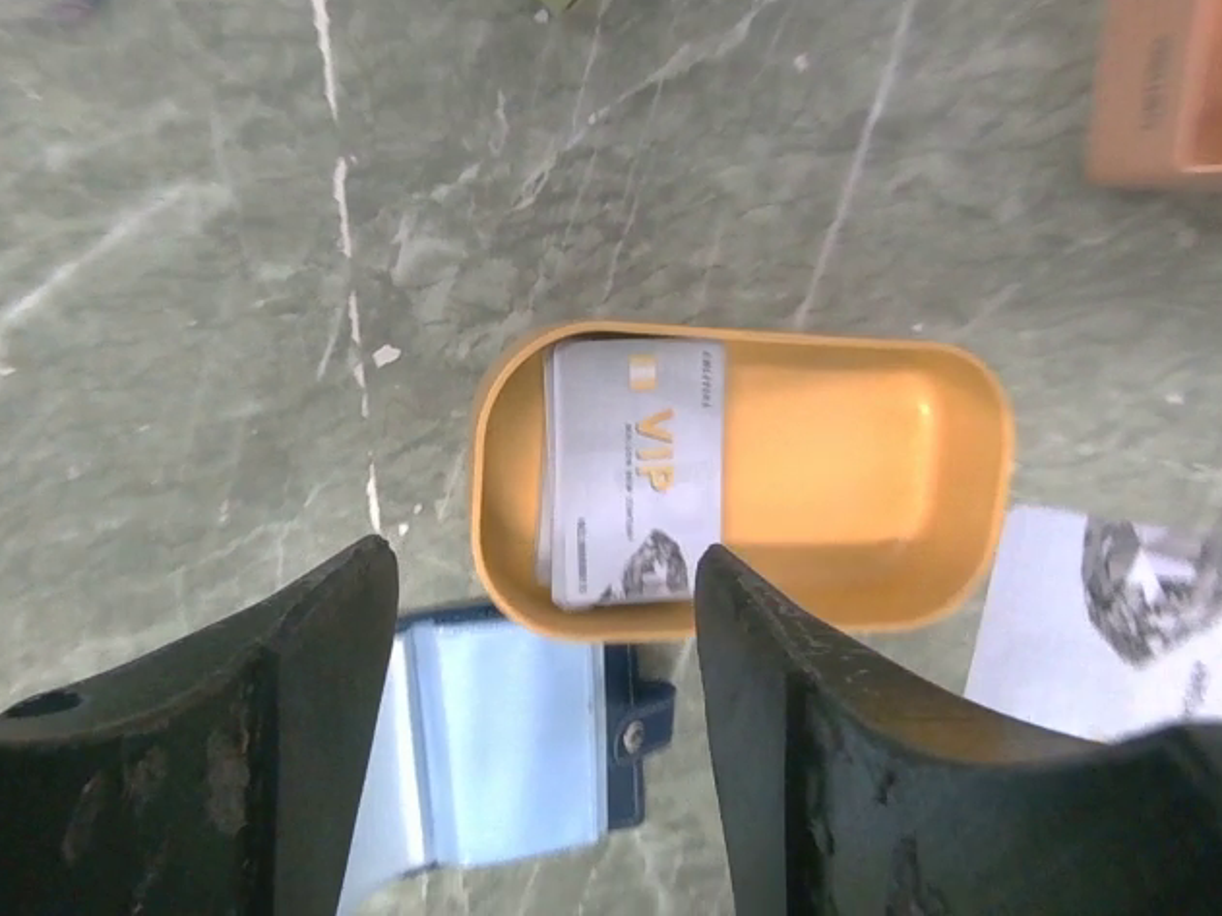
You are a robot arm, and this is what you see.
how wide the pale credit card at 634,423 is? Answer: 5.7 cm.
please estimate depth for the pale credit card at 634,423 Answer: 26.9 cm.
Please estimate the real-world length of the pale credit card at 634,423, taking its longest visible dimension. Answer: 8.7 cm.
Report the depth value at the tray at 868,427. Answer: 32.4 cm.
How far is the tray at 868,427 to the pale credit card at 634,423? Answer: 11.0 cm.
